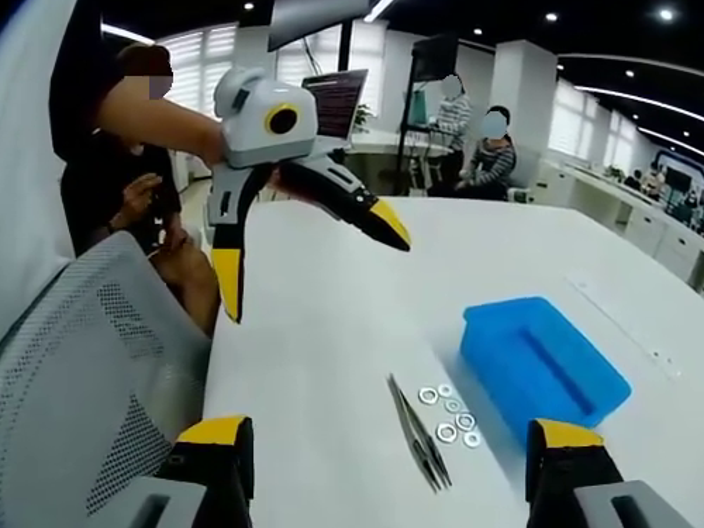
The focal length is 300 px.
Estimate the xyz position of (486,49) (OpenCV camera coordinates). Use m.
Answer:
(1.993, -3.566, 3.546)

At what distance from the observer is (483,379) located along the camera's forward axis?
0.821ft

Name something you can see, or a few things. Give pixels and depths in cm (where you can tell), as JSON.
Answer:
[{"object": "tweezers", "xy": [420, 432], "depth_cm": 21.1}, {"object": "mesh office chair", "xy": [68, 382]}]

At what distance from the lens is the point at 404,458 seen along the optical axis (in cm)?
19.1

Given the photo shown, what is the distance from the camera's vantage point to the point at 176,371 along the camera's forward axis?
263mm

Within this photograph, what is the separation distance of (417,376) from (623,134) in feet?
23.886

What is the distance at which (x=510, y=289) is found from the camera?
409 millimetres

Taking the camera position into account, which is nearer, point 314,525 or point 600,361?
point 314,525

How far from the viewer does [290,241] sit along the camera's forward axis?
52.6 cm

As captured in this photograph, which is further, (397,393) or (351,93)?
(351,93)

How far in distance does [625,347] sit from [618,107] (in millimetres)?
6855

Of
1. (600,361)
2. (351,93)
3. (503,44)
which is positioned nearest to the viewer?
(600,361)

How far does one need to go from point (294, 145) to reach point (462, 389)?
0.267 metres

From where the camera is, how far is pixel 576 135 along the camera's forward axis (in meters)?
3.954

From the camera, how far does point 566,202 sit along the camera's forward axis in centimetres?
246.7

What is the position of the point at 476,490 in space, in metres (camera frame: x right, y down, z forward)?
(0.087, 0.169, 0.159)

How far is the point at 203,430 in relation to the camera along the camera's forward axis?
0.120 m

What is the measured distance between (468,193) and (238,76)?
7.072 feet
